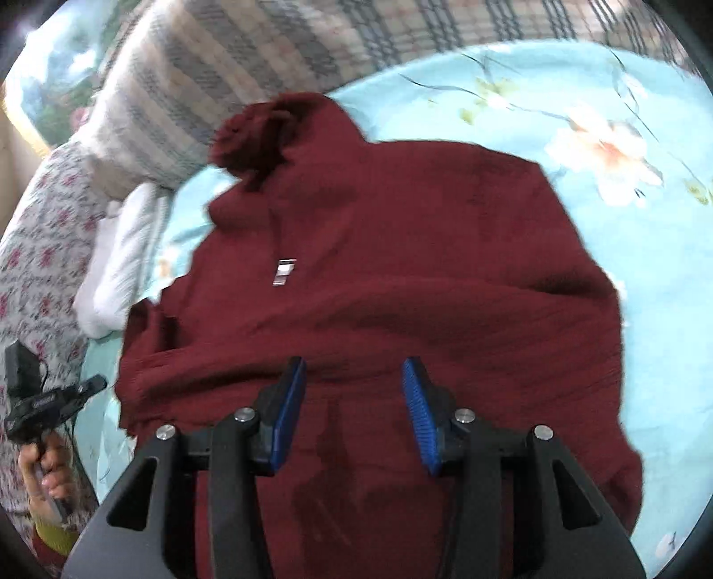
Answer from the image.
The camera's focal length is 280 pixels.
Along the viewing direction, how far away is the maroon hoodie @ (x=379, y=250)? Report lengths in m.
0.181 meters
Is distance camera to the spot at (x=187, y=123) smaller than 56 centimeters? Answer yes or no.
Yes
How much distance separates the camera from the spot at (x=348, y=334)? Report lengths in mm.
156 millimeters
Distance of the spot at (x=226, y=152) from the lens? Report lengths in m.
0.275 meters
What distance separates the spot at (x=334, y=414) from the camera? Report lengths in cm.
14.2 centimeters
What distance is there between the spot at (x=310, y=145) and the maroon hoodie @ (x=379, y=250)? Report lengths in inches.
5.5 inches
